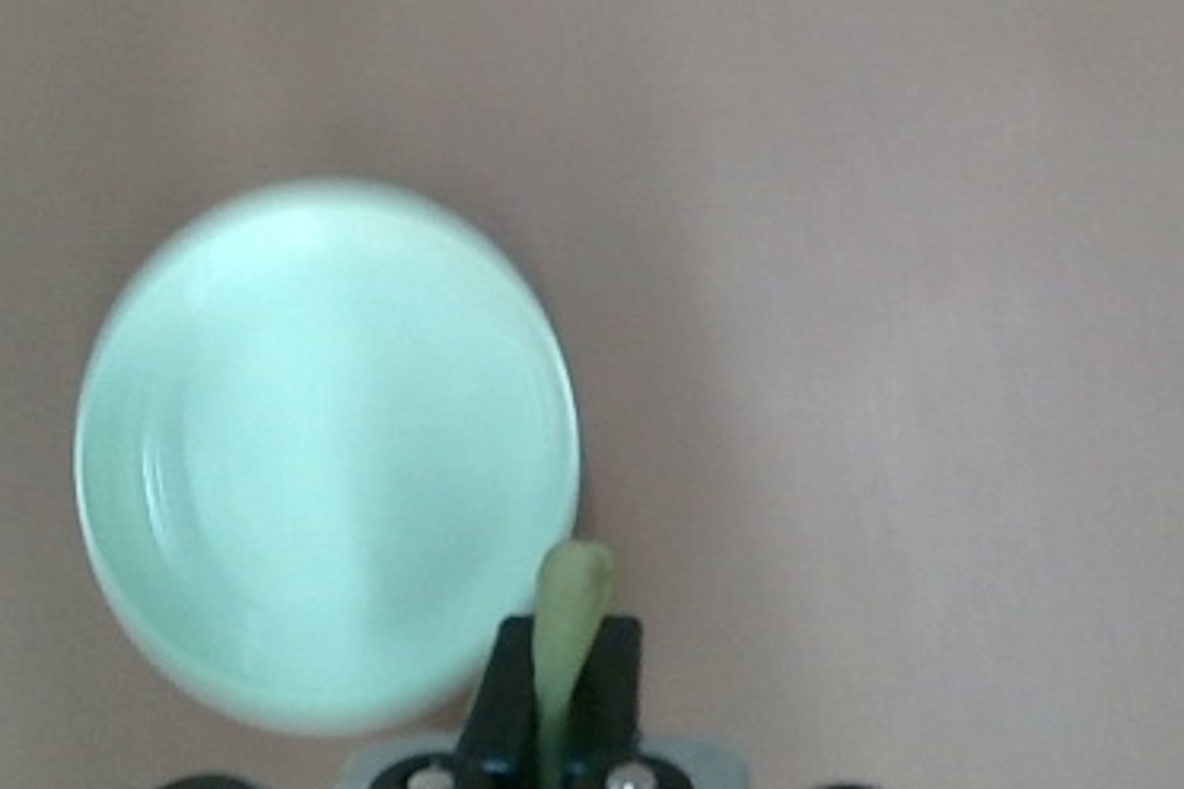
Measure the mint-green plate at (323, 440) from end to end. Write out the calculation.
True size ≈ 20.7 cm
Edges: (327, 182), (327, 730)
Apparent size = 730 − 182 = 548 px
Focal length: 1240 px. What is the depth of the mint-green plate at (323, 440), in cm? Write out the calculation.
Depth = focal length × true size / apparent size = 1240 × 20.7 / 548 = 46.8 cm
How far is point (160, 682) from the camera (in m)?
0.488
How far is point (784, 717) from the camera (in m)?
0.462
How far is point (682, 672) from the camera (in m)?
0.468
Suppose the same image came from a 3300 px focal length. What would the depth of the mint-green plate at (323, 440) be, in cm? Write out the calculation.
Depth = focal length × true size / apparent size = 3300 × 20.7 / 548 = 124.7 cm
